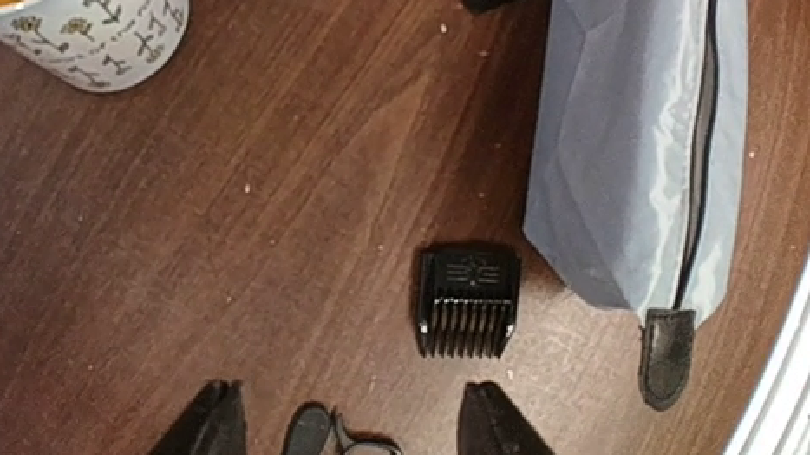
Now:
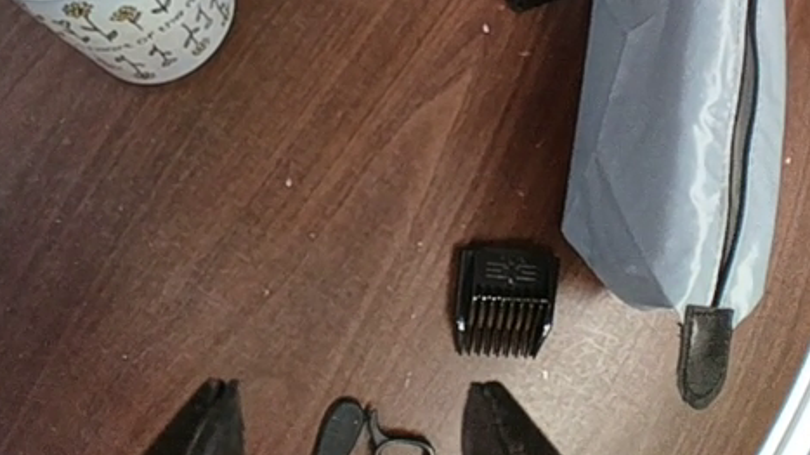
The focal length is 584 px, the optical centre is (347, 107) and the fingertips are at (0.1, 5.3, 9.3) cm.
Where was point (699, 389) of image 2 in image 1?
[661, 392]
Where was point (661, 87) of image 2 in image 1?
[621, 89]
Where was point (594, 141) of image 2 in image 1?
[553, 142]
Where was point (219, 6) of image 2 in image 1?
[172, 12]
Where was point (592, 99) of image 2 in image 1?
[551, 100]
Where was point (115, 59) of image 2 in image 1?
[68, 70]
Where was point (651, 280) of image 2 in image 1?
[611, 283]
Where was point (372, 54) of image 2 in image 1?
[328, 57]
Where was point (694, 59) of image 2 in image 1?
[653, 61]
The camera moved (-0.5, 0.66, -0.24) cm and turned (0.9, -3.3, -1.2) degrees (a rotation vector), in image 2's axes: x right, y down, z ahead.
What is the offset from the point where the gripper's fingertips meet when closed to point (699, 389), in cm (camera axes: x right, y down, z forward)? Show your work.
Same point in image 1: (661, 392)
Lens distortion: too large to triangulate
Depth ≈ 16.4 cm
Right of the camera ≈ 12.4 cm
Down from the camera ≈ 9.9 cm
Offset = (right, down, depth) - fingertips = (12.4, 9.9, 16.4) - (0.1, 5.3, 9.3) = (12.3, 4.6, 7.1) cm
Would the fingertips close on that exact spot? no
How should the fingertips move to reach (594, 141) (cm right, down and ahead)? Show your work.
Same point in image 1: (553, 142)
Lens distortion: noticeable, but triangulation still works here
With the camera's turn undone = (553, 142) rotated by (-0.9, 3.3, 1.2) degrees = (591, 157)
Shift in y = 157 - 141 = 16 px
Pixels from centre = 157 - 107 = 50 px
Depth = (focal length · move down - pixels from centre · move ahead) / shift = (584 · 0.66 - 50 · (-0.24)) / 16 = (385.44 - (-12)) / 16 = 397.44 / 16 = 24.8 cm
Right of the camera ≈ 11.1 cm
Down from the camera ≈ 1.5 cm
Offset = (right, down, depth) - fingertips = (11.1, 1.5, 24.8) - (0.1, 5.3, 9.3) = (11.0, -3.8, 15.5) cm
Would the fingertips close on that exact spot? no
